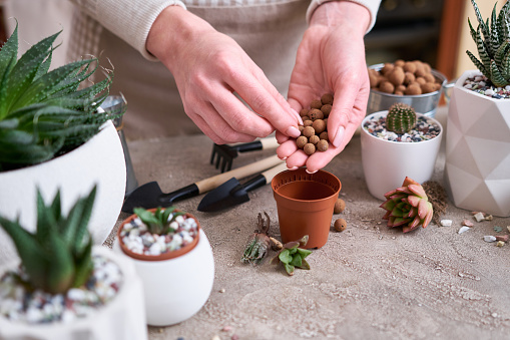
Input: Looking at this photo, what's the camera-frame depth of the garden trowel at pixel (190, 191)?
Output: About 75.3 cm.
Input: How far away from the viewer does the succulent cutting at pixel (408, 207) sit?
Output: Maybe 69.1 cm.
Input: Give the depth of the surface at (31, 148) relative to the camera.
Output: Its depth is about 55.6 cm.
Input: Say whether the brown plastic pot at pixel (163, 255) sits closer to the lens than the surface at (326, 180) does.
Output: yes
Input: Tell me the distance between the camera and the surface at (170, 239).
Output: About 57.7 cm from the camera.
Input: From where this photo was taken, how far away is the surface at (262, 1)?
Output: 88.2 cm from the camera.
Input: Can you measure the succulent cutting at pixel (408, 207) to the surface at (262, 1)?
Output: Estimated: 33.4 cm.
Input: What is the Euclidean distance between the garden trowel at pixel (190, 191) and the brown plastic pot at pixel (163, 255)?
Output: About 19.9 cm.
